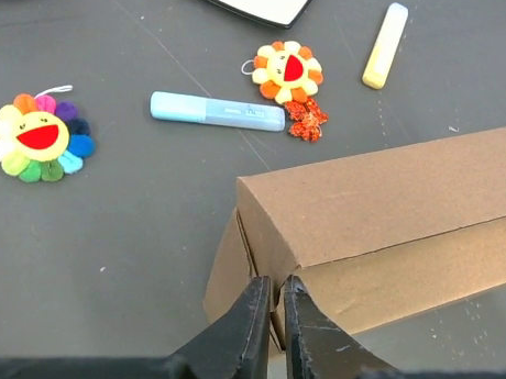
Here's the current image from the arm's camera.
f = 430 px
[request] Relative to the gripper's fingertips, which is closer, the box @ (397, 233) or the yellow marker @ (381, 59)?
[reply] box
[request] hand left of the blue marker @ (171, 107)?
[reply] Nope
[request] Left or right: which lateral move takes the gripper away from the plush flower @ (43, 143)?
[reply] right
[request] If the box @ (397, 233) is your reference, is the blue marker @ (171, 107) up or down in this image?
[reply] up
